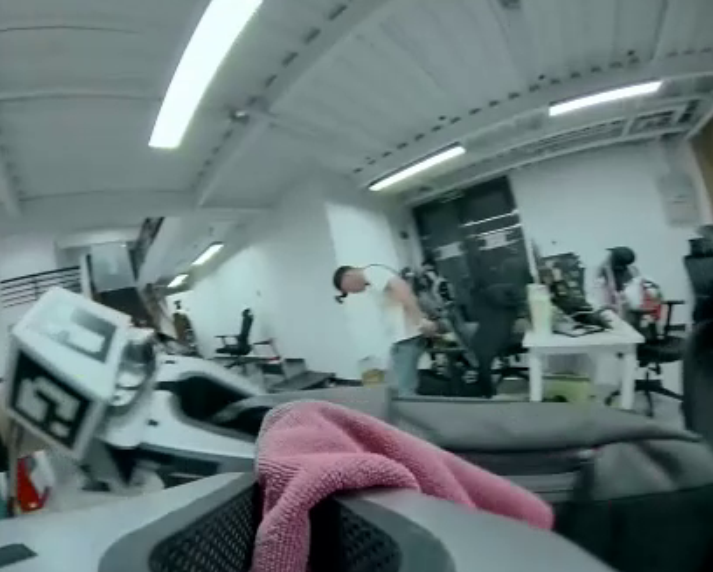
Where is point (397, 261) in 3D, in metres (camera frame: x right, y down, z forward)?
(0.686, -0.411, 4.634)

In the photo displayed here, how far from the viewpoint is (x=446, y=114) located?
301.6 cm

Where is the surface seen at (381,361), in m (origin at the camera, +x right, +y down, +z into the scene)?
(0.377, 1.026, 3.670)

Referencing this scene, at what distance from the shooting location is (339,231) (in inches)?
142.08

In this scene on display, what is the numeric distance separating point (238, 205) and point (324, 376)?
2744 millimetres

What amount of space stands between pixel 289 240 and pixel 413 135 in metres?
2.19

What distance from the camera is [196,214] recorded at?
3119 mm

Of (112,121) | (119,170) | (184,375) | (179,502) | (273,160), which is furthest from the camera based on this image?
(273,160)

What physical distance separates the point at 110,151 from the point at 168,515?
2.99 meters

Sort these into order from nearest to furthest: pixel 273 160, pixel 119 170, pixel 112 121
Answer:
1. pixel 112 121
2. pixel 119 170
3. pixel 273 160

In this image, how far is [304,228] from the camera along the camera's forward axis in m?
3.74

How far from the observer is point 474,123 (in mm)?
3060

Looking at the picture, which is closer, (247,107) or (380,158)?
(247,107)

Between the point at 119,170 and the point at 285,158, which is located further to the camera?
the point at 285,158

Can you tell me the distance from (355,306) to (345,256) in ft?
2.21

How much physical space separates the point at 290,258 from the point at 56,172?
3109 mm

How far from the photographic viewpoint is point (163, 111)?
49.59 inches

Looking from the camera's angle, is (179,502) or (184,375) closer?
(179,502)

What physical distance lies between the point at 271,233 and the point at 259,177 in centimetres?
105.4

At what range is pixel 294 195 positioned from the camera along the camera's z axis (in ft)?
12.44

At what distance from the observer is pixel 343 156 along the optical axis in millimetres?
3494

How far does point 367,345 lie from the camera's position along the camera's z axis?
138.91 inches

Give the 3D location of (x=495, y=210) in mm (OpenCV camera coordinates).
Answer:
(2449, -1346, 4733)
